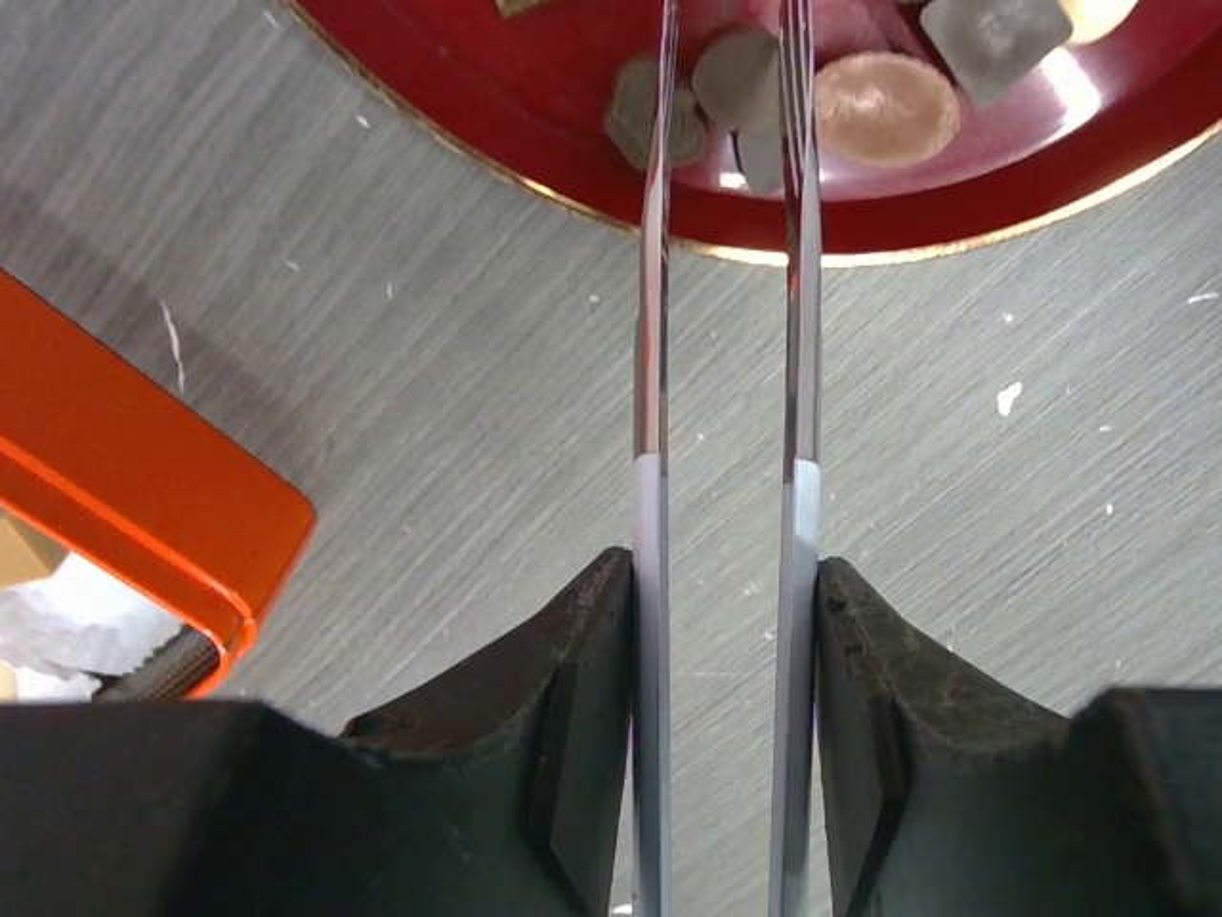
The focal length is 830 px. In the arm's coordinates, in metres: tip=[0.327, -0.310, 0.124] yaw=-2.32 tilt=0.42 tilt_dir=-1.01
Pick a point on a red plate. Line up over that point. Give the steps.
Red plate: pixel (1123, 100)
Spot straight below the gripper: (682, 364)
Gap right in the picture ≈ 0.114 m
Gap up in the picture ≈ 0.072 m
Picture right, in the arm's axes = (cos(yaw), sin(yaw)) = (cos(-2.32), sin(-2.32)) = (-0.681, -0.732)
Picture up, in the arm's axes = (-sin(yaw), cos(yaw)) = (0.732, -0.681)
Move = gap right * picture right + gap up * picture up = 0.114 * (-0.681, -0.732) + 0.072 * (0.732, -0.681) = (-0.025, -0.132) m
Target = tip + move = (0.327, -0.310) + (-0.025, -0.132) = (0.302, -0.442) m
Length of the move = sqrt((-0.025)^2 + (-0.132)^2) = 0.134 m
Lined up to begin with (within 0.02 m)? 0.134 >= 0.02, so no
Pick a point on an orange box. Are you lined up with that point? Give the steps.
Orange box: pixel (56, 428)
Spot straight below the gripper: (682, 364)
Gap right in the picture ≈ -0.151 m
Gap up in the picture ≈ 0.003 m
Picture right, in the arm's axes = (cos(yaw), sin(yaw)) = (cos(-2.32), sin(-2.32)) = (-0.681, -0.732)
Picture up, in the arm's axes = (-sin(yaw), cos(yaw)) = (0.732, -0.681)
Move = gap right * picture right + gap up * picture up = -0.151 * (-0.681, -0.732) + 0.003 * (0.732, -0.681) = (0.105, 0.108) m
Target = tip + move = (0.327, -0.310) + (0.105, 0.108) = (0.432, -0.202) m
Length of the move = sqrt(0.105^2 + 0.108^2) = 0.151 m
Lined up (within 0.02 m)? 0.151 >= 0.02, so no
